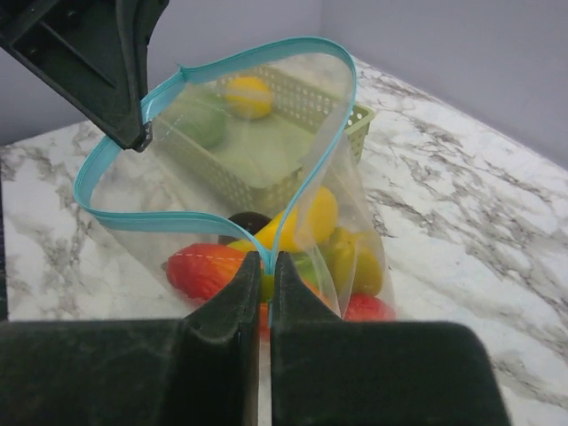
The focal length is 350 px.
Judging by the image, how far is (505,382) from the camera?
0.308 m

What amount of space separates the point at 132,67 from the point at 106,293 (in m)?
0.277

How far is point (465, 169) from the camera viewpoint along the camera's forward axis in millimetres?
500

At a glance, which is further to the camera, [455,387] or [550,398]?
[550,398]

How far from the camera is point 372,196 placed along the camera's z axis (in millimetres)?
471

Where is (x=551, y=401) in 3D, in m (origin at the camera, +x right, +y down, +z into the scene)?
(0.226, 0.159, 0.295)

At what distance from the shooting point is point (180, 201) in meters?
0.480

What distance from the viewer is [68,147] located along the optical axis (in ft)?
1.907

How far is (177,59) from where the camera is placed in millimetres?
706

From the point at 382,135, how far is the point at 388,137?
1.0 cm

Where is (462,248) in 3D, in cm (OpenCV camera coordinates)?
(20.7, 3.9, 40.7)

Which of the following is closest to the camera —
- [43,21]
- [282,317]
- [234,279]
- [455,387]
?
[455,387]

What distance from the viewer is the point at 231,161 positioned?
1.731ft

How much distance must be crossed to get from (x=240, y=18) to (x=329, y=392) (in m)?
0.824

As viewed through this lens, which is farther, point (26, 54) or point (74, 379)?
point (26, 54)

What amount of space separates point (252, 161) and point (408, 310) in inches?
11.88

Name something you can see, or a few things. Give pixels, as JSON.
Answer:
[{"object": "food", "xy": [303, 218]}]

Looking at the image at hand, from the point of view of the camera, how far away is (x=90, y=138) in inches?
23.50
